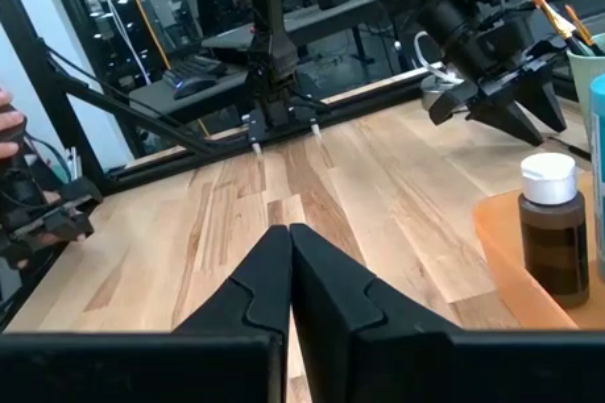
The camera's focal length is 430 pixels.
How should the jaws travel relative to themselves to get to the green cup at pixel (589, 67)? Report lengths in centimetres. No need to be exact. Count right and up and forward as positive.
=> [28, 1, 27]
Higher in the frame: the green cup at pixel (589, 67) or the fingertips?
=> The green cup at pixel (589, 67)
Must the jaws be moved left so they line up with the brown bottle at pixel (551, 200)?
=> Nope
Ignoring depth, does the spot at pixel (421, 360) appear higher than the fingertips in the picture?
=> Nope
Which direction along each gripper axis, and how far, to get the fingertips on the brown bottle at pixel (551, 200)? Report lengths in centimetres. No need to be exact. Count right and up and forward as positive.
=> [16, -5, 13]
